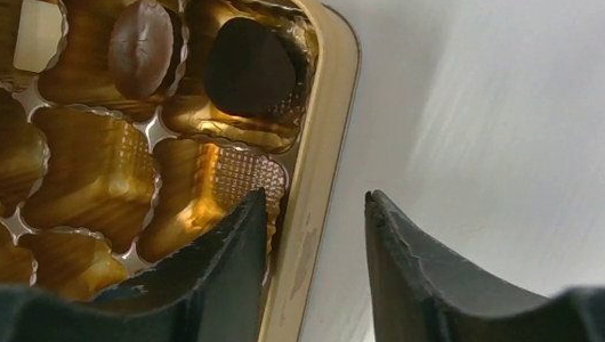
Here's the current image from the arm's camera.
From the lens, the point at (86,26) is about 166 mm away.
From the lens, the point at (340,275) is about 201 mm away.
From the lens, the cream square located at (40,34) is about 187 mm away.
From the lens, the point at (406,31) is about 175 mm away.
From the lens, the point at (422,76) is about 176 mm away.
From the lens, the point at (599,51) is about 159 mm away.
